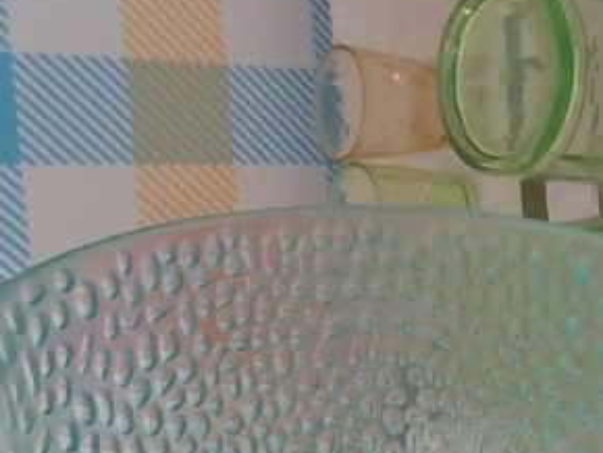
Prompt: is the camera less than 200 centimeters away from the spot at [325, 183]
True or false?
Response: True.

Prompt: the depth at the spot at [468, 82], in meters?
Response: Maybe 0.268 meters.

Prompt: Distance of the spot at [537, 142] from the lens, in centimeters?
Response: Somewhere near 24.1 centimeters.

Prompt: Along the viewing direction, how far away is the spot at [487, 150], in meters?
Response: Roughly 0.261 meters.

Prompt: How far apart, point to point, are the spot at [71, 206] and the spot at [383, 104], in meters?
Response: Straight line: 0.284 meters.

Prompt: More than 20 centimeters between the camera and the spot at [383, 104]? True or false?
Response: True.

